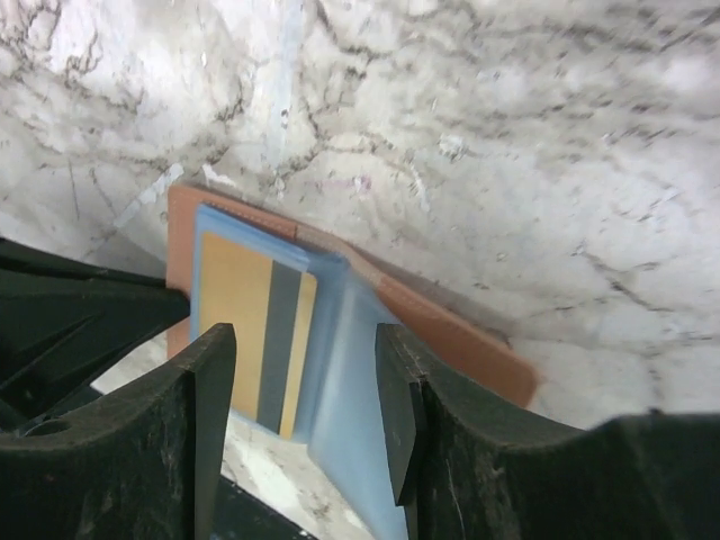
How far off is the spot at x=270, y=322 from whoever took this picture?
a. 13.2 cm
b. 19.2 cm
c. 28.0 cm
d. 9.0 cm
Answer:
b
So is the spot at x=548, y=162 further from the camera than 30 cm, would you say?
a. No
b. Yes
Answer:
a
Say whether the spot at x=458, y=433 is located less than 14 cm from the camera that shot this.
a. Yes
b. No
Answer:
a
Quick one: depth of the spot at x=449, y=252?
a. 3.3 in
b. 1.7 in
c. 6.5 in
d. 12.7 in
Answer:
c
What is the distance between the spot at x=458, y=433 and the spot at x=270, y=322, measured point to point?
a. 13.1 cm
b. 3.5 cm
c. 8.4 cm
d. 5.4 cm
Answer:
a
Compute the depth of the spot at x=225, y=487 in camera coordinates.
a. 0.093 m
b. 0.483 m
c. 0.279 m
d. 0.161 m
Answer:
c
